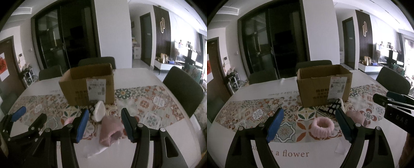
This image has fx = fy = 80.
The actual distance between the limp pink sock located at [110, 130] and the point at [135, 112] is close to 15.6 cm.
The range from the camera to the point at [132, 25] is 280.1 cm.
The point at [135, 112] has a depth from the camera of 32.1 cm.
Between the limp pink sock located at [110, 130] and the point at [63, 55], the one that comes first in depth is the limp pink sock located at [110, 130].
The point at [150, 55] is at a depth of 238.8 cm.
